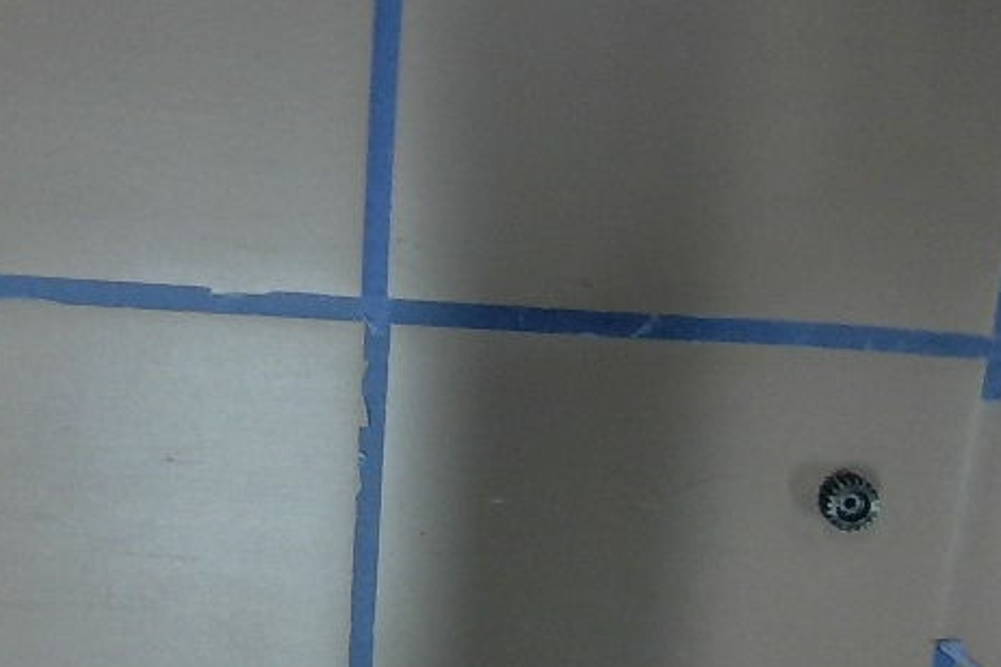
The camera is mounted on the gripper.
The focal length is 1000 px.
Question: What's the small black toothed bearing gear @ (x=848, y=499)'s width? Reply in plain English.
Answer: The small black toothed bearing gear @ (x=848, y=499) is approximately 2.6 cm in width.

